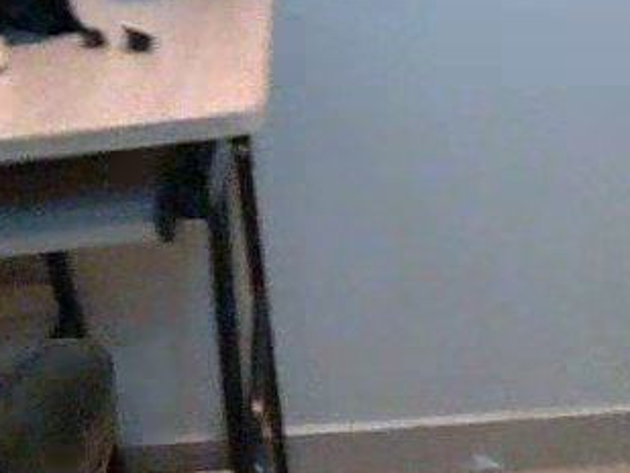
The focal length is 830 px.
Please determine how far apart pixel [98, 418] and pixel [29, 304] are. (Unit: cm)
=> 98.2 centimetres
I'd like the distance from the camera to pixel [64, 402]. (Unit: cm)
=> 8.4 centimetres
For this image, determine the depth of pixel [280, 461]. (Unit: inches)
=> 43.0 inches
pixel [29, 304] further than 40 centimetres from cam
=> yes
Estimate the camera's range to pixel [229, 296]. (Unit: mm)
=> 607 millimetres
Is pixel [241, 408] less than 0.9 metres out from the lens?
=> yes
